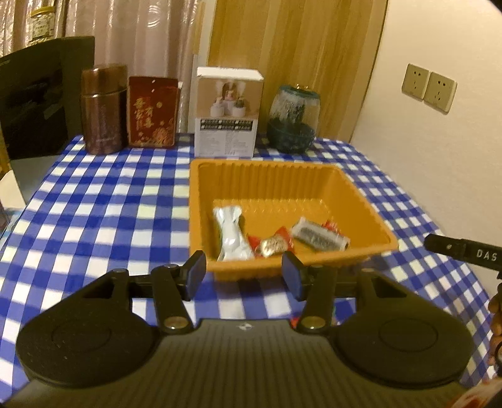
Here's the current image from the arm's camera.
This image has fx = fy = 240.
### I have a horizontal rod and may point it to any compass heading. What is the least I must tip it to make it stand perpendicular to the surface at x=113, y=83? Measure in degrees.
About 10°.

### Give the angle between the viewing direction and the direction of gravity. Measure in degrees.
About 52°.

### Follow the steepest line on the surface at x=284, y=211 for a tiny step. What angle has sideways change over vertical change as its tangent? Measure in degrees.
About 88°.

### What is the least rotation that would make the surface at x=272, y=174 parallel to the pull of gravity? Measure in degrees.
About 16°.

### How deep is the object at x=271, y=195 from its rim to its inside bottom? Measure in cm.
About 6 cm.

